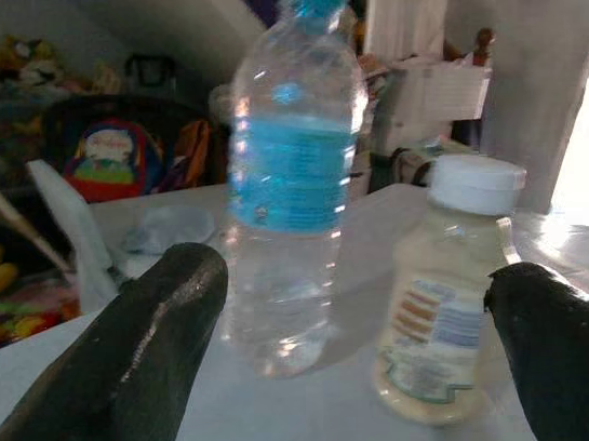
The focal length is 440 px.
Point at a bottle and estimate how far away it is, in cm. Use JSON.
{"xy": [299, 92], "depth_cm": 19.6}
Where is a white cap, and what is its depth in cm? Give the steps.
Location: (478, 184)
Endpoints: (431, 173), (518, 194)
Apparent size = sqrt((518 - 431)^2 + (194 - 173)^2) = 89 px
Physical size ≈ 3.8 cm
Depth = focal length * physical size / apparent size = 440 * 3.8 / 89 = 18.8 cm
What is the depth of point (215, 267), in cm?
9.6
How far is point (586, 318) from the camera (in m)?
0.07
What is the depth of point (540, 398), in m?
0.08
